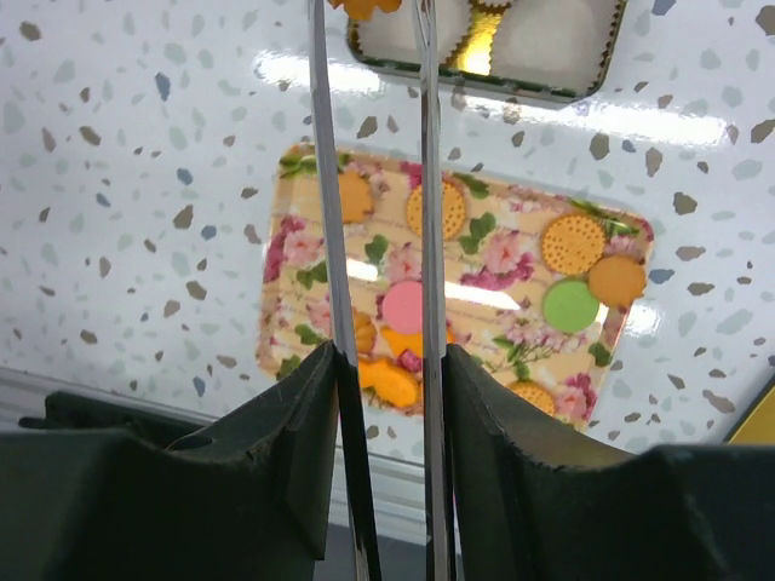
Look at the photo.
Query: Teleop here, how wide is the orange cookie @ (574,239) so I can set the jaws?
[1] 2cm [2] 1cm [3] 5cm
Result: [3]
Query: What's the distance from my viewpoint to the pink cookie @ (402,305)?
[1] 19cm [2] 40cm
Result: [2]
